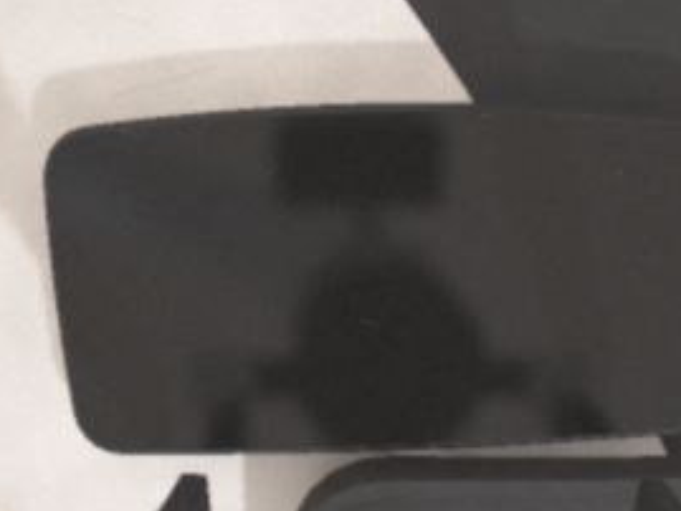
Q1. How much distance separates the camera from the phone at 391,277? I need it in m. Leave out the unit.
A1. 0.119

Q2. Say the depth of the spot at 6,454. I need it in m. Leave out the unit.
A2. 0.135

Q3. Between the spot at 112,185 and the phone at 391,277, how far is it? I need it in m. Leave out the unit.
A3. 0.056

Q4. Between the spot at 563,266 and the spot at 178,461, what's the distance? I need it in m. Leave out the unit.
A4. 0.092

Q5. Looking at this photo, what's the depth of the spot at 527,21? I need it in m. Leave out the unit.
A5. 0.120

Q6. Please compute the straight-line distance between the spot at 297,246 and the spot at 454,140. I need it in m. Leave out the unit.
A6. 0.035

